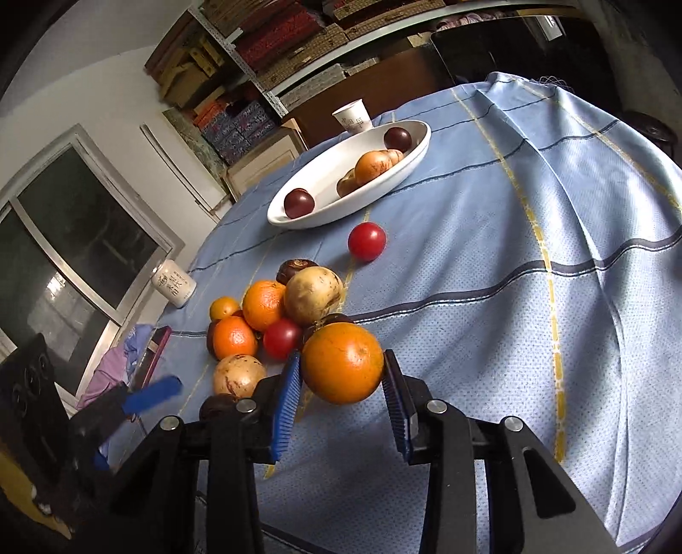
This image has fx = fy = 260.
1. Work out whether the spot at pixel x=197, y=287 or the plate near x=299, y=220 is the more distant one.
the spot at pixel x=197, y=287
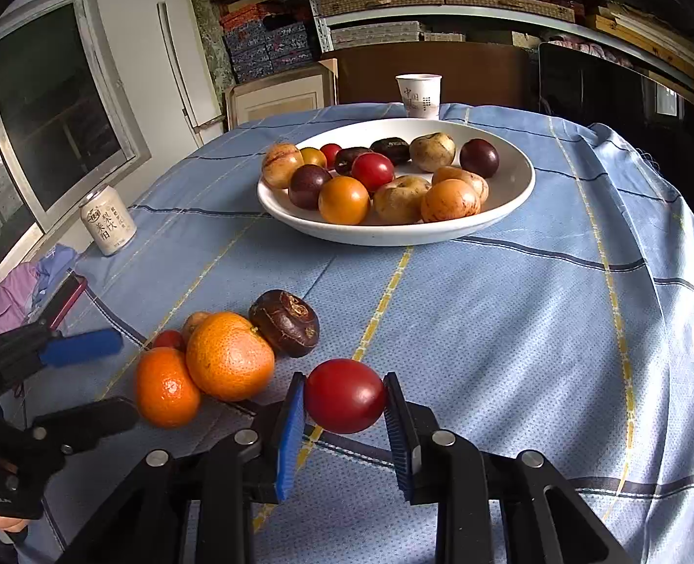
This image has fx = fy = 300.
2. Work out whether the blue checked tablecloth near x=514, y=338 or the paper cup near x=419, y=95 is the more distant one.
the paper cup
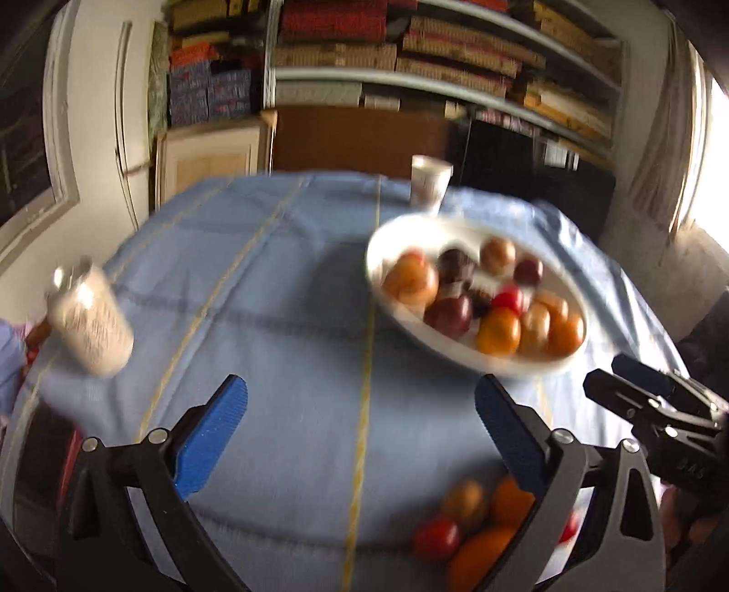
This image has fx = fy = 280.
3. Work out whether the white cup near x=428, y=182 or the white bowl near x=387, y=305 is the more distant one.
the white cup
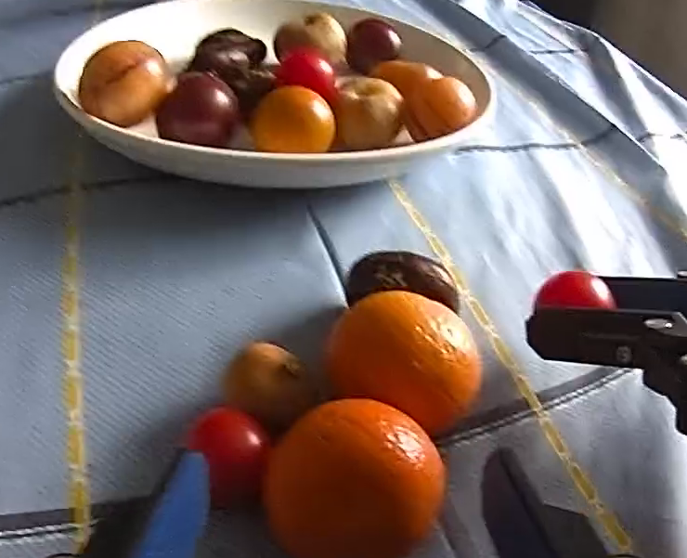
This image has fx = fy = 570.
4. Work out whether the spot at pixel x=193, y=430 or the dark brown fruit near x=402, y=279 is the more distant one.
the dark brown fruit near x=402, y=279
